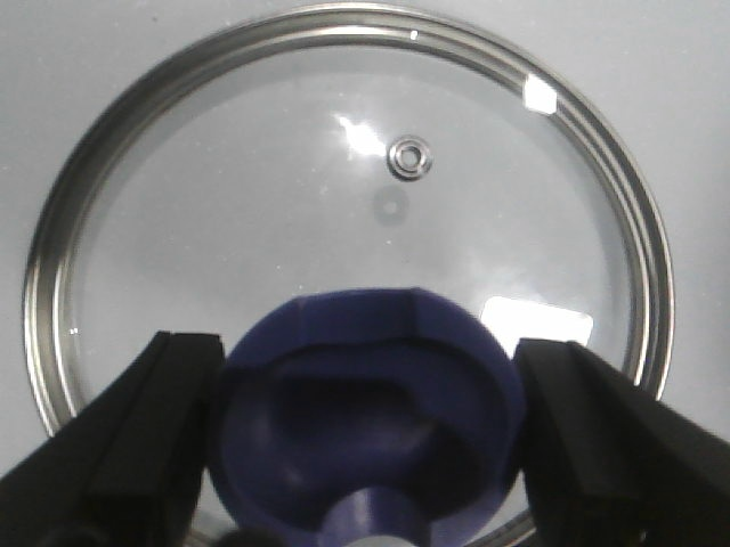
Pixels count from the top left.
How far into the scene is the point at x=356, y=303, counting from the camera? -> 10 centimetres
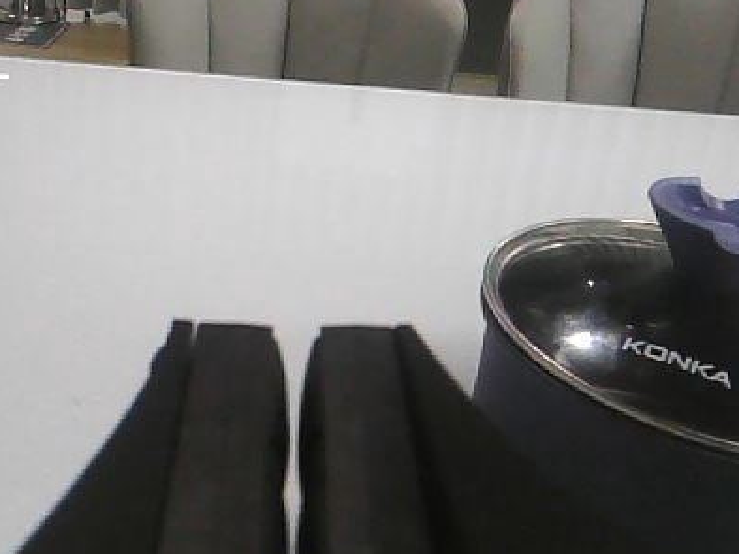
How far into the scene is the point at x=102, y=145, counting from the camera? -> 69 centimetres
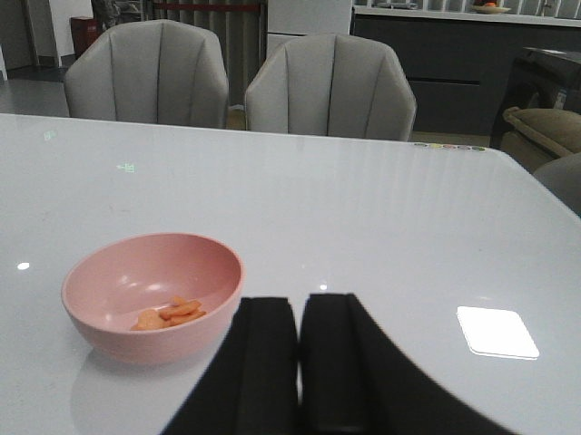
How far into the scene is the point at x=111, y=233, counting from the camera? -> 52 centimetres
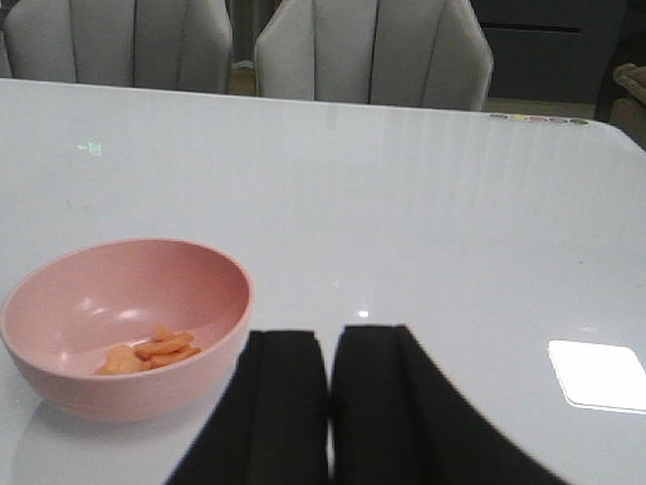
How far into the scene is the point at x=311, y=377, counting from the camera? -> 10 centimetres
